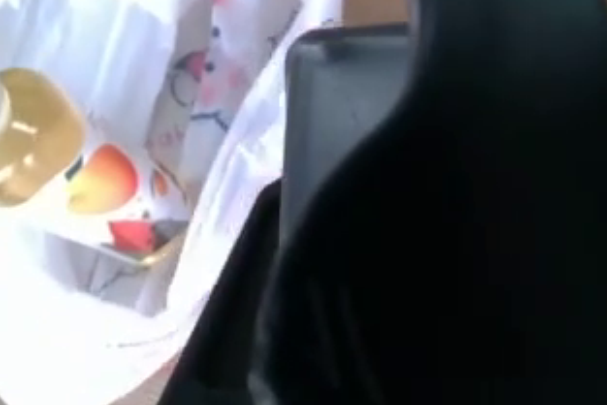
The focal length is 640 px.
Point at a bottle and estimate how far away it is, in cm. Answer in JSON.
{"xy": [35, 163], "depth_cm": 29.1}
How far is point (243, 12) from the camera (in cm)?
42.2
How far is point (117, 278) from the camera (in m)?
0.411
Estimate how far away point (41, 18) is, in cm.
43.5
